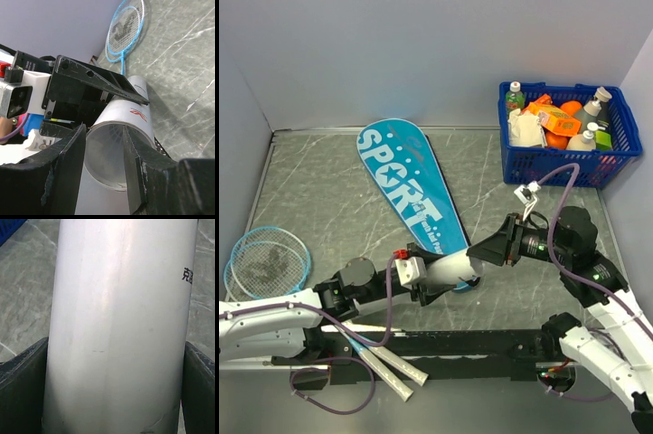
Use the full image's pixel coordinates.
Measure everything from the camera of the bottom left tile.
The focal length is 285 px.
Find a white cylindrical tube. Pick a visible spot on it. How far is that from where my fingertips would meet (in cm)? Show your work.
Where the fingertips would meet: at (118, 346), depth: about 14.9 cm
White cylindrical tube: at (124, 281), depth: about 10.1 cm
Ahead = object depth - fingertip depth = 10.1 - 14.9 = -4.8 cm
Right of the fingertips: about 0.4 cm
Down from the fingertips: about -2.8 cm
Distance = sqrt(ahead^2 + right^2 + down^2) = sqrt((-4.8)^2 + 0.4^2 + (-2.8)^2) = 5.6 cm
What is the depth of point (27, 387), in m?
0.103
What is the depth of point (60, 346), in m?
0.108
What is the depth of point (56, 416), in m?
0.105
